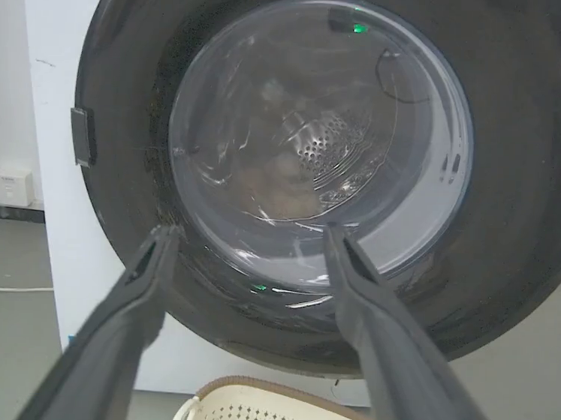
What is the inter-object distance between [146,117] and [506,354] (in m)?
0.963

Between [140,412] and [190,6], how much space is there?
0.612 meters

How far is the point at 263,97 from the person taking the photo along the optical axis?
1.472 ft

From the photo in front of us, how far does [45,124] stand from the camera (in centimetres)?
40.1

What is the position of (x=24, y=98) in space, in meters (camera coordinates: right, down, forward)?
(-0.661, -0.289, 0.893)

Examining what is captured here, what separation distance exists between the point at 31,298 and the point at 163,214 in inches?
22.54

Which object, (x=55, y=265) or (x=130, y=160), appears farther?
(x=55, y=265)

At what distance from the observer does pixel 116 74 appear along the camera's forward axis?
0.366 m

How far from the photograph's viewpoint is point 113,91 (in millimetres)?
373

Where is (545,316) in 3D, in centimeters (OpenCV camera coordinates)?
(74.1, 29.8, 105.2)

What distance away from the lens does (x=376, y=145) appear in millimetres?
477

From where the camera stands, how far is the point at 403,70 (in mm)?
417

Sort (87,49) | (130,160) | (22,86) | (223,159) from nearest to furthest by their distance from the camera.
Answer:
(87,49) < (130,160) < (223,159) < (22,86)

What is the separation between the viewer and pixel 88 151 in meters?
0.384

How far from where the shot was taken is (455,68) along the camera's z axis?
1.256ft

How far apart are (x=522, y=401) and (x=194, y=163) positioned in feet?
2.705

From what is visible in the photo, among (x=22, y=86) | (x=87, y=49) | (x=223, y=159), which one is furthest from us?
(x=22, y=86)

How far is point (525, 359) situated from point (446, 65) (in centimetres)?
82.4

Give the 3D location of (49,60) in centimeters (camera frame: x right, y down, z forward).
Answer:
(-24.7, -16.1, 37.3)

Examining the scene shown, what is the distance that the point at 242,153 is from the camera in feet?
1.579

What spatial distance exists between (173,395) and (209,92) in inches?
20.55

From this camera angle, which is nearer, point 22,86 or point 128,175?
point 128,175

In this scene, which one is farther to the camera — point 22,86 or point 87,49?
point 22,86
